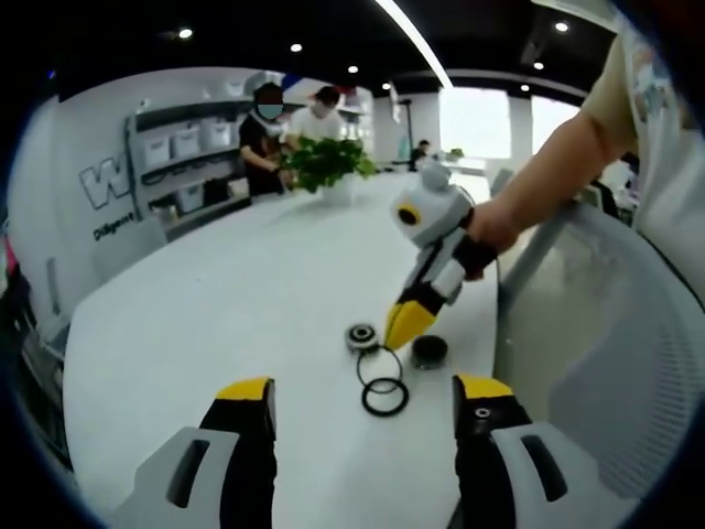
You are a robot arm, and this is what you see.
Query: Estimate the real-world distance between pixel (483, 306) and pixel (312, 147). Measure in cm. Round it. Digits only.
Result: 84
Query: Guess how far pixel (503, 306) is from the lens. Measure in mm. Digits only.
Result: 340
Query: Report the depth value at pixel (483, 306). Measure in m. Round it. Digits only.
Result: 0.31
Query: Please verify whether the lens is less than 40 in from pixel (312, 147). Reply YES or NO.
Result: YES.
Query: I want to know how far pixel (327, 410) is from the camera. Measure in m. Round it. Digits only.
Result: 0.20
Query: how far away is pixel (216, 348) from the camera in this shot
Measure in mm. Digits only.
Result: 275
